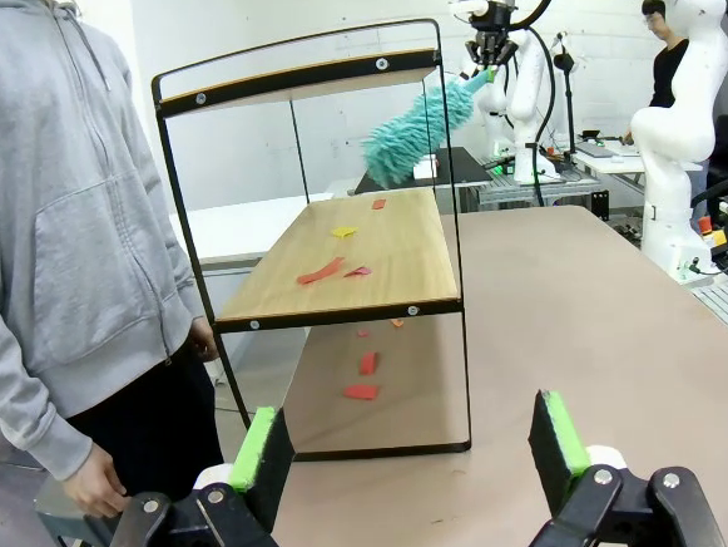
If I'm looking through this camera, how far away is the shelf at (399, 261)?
421 mm

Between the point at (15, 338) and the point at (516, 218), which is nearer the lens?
The point at (15, 338)

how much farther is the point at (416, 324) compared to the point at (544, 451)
518 mm

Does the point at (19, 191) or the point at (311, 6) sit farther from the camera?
The point at (311, 6)

